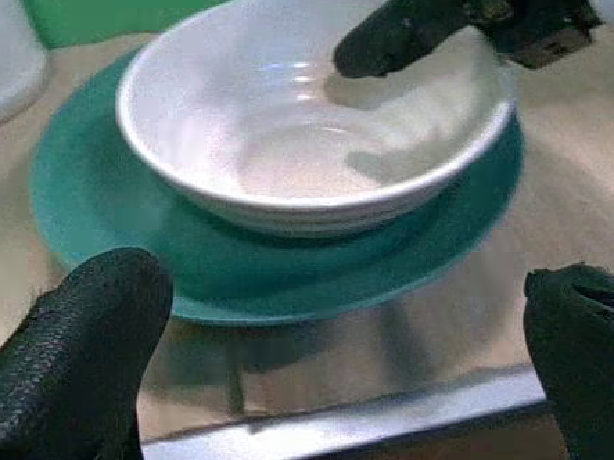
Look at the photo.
Figure out whether the point at (47, 57) or the point at (316, 189) is nearer the camera.
The point at (316, 189).
Taking 11 cm as the threshold, is the point at (423, 445) beyond it from the camera?
Yes.
Give me the depth of the point at (344, 345).
21.0 cm.
From the camera, how far is the point at (401, 331)?
21.3 cm.
How far away does the point at (122, 220) sit from the point where this was shot?
23.8 cm.
What's the depth of the point at (599, 241) in this frame?
23.8 cm.
What's the spatial distance between the point at (344, 345) and the point at (122, 220)?
10.7 cm.
